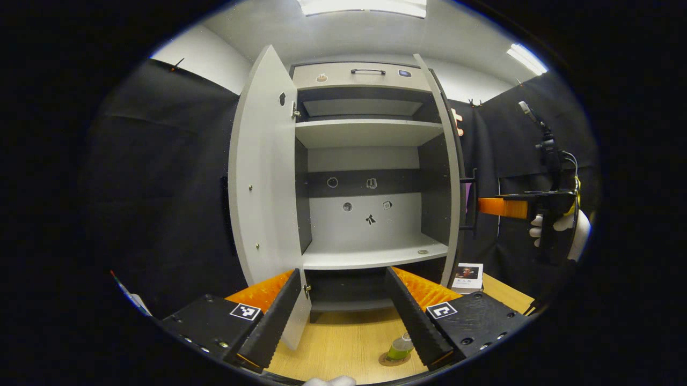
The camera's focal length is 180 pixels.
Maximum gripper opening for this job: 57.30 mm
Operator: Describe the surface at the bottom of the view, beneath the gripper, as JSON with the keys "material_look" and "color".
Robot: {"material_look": "wood", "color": "light yellowish brown"}
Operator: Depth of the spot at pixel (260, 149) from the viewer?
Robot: 9.9 inches
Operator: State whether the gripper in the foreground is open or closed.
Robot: The gripper is open.
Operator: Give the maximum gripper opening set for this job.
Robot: 57.30 mm
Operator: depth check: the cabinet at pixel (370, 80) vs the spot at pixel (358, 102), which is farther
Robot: the spot at pixel (358, 102)
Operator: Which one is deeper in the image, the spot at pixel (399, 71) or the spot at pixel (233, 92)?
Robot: the spot at pixel (233, 92)
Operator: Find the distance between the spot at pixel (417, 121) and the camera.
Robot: 16.6 inches
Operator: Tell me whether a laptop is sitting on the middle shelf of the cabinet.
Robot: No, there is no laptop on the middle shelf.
